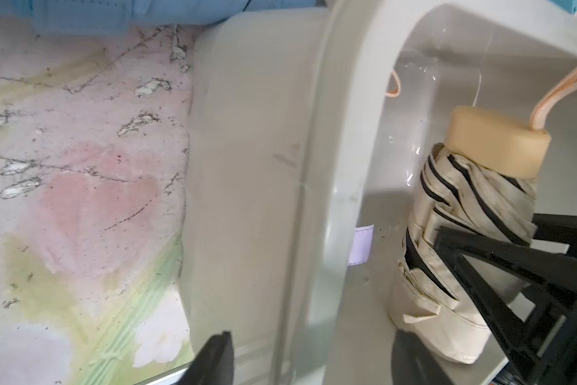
If we only count the gripper's forward direction, how far is the beige folded umbrella @ (439, 319) from the fingertips (centimeters)? Roughly is fine. Write numbers in words.
Ten centimetres.

How far should you strafe to line up with the beige folded umbrella @ (439, 319) (centimeters)? Roughly is fine. Write numbers in words.
Nine centimetres right.

